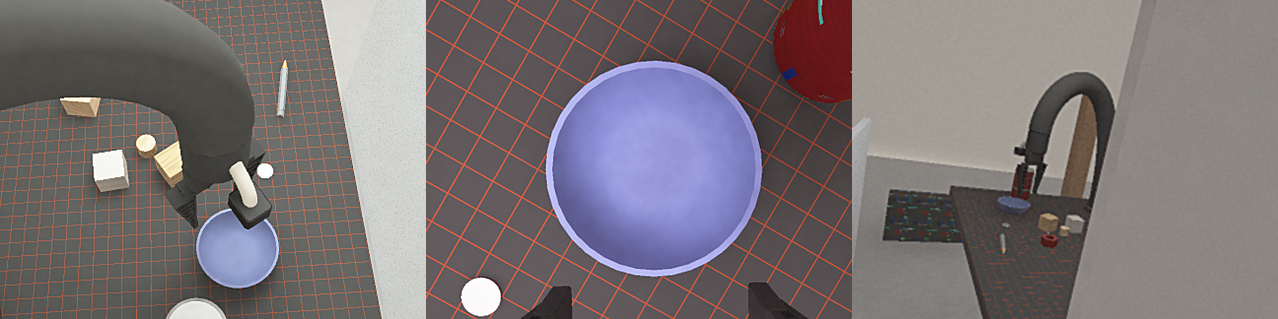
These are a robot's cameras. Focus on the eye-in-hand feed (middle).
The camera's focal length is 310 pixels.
With respect to the TCP, which is closer, the coin or the bowl? -> the bowl
